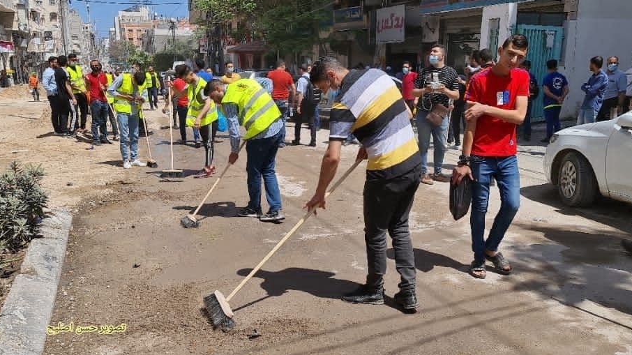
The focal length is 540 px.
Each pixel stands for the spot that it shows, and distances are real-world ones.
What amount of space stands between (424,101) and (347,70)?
3908mm

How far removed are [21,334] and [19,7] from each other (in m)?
64.6

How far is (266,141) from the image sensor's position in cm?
590

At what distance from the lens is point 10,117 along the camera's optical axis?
759 inches

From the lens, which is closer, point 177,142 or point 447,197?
point 447,197

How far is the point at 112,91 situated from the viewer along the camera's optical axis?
8892 millimetres

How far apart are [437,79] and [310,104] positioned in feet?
16.0

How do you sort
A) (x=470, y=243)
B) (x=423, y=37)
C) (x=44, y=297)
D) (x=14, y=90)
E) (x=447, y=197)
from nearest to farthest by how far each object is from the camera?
(x=44, y=297) < (x=470, y=243) < (x=447, y=197) < (x=423, y=37) < (x=14, y=90)

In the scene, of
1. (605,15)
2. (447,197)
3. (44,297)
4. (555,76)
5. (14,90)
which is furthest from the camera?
(14,90)

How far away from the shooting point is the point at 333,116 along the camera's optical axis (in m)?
3.49

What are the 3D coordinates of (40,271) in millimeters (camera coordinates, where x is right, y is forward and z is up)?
(-2217, 4362, -759)

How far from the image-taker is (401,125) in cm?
364

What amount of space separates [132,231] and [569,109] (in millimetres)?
11744

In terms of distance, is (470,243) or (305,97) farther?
(305,97)

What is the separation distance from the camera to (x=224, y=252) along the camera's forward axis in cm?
518

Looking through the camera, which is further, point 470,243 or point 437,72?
point 437,72

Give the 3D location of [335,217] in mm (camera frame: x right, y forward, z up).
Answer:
(231, 6308, -463)

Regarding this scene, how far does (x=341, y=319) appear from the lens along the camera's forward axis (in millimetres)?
3719

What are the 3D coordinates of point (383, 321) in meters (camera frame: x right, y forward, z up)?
(0.46, 3.68, -0.98)

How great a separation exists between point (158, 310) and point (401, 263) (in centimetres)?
179

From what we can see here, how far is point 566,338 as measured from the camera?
3.43 metres

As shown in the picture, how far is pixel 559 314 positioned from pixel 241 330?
220cm

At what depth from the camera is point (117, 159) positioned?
33.9ft
